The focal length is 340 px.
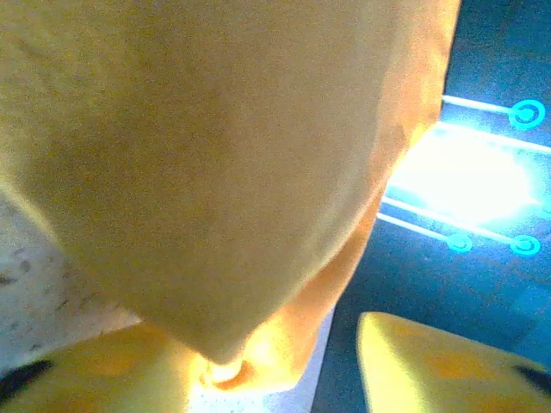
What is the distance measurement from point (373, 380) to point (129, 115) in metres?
0.081

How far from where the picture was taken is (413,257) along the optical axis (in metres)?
0.303

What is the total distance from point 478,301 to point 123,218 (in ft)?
1.046

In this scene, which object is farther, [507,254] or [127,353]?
[507,254]

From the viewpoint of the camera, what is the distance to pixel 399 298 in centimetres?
34.0

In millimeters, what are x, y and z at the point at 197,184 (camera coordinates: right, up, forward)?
(-17, 5, 72)

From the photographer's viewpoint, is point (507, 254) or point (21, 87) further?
point (507, 254)

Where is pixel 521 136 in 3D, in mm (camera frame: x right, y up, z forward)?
(155, 44, 210)

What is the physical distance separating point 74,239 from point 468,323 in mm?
347

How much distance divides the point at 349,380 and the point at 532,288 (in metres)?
0.299

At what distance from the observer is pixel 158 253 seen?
2.78 inches

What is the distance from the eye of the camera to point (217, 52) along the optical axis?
6.9cm

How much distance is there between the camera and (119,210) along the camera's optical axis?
0.211 feet

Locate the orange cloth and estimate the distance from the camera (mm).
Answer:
(215, 155), 73 mm

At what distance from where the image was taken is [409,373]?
6.0 cm

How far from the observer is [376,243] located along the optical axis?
0.316 metres

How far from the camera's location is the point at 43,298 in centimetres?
6.2

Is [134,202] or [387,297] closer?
[134,202]
